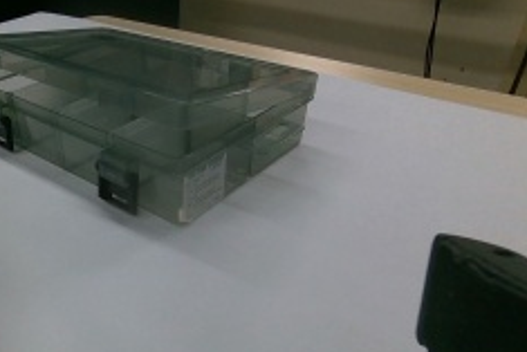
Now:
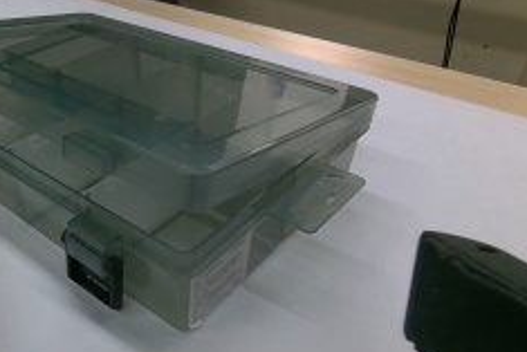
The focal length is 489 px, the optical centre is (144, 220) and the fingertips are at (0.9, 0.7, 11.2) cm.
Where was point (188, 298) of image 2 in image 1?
[182, 194]
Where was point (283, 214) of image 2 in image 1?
[249, 146]
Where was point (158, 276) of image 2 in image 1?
[161, 182]
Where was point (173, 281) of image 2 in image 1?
[172, 182]
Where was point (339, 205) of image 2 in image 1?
[291, 145]
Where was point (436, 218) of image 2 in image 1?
[374, 166]
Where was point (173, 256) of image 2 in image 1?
[171, 162]
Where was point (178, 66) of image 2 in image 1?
[174, 62]
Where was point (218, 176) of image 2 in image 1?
[203, 105]
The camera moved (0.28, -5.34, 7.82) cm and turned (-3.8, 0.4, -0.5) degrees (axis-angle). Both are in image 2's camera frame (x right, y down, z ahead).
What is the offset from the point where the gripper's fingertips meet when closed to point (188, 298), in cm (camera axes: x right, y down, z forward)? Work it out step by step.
In image 1: (182, 194)
Lens distortion: small
With the camera's turn undone = (182, 194) rotated by (3.8, -0.4, 0.5) degrees = (179, 162)
Parallax in y = 162 - 298 = -136 px
Pixels from centre = 162 - 220 = -58 px
Depth = (focal length · move down - pixels from centre · move ahead) / parallax = (489 · (-5.34) - (-58) · 7.82) / (-136) = (-2611.26 - (-453.56)) / (-136) = -2157.7 / (-136) = 15.9 cm
Right of the camera = (x - centre x) · depth / focal length = (188 - 144) · 15.9 / 489 = 1.4 cm
Down from the camera = (y - centre y) · depth / focal length = (298 - 220) · 15.9 / 489 = 2.5 cm
From the fingertips = (right, down, depth) - fingertips = (1.4, 2.5, 15.9) - (0.9, 0.7, 11.2) = (0.5, 1.8, 4.7) cm
Between the fingers? no
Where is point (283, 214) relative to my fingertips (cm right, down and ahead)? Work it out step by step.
In image 1: (249, 146)
Lens distortion: small
With the camera's turn undone = (249, 146) rotated by (3.8, -0.4, 0.5) degrees = (247, 113)
Parallax in y = 113 - 214 = -101 px
Pixels from centre = 113 - 220 = -107 px
Depth = (focal length · move down - pixels from centre · move ahead) / parallax = (489 · (-5.34) - (-107) · 7.82) / (-101) = (-2611.26 - (-836.74)) / (-101) = -1774.52 / (-101) = 17.6 cm
Right of the camera = (x - centre x) · depth / focal length = (283 - 144) · 17.6 / 489 = 5.0 cm
Down from the camera = (y - centre y) · depth / focal length = (214 - 220) · 17.6 / 489 = -0.2 cm
From the fingertips = (right, down, depth) - fingertips = (5.0, -0.2, 17.6) - (0.9, 0.7, 11.2) = (4.1, -0.9, 6.4) cm
Between the fingers? no
